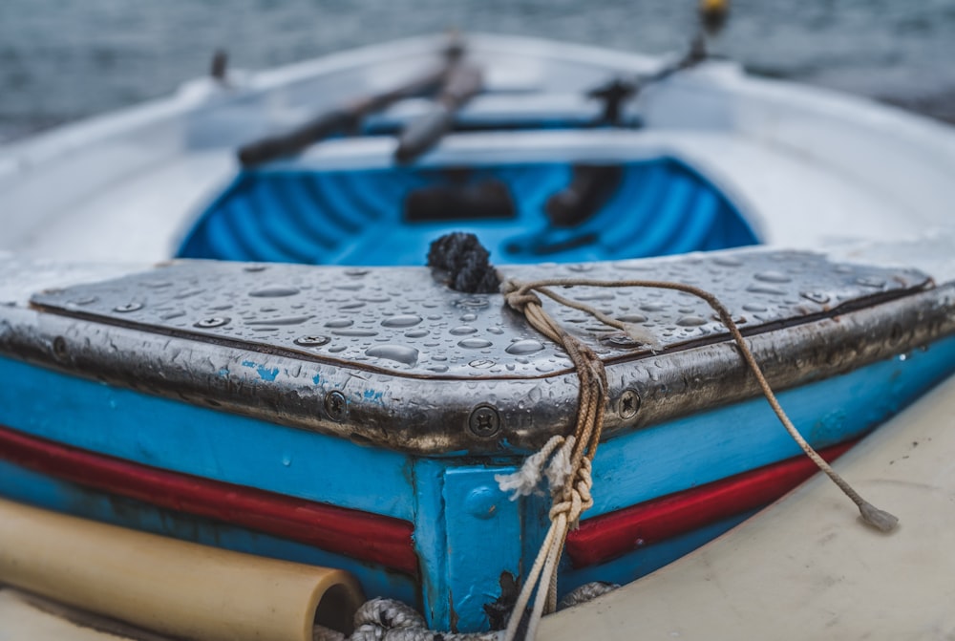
### Please tell me the depth of the wooden oar located at (345, 115) as seen from the camera.
2.04 m

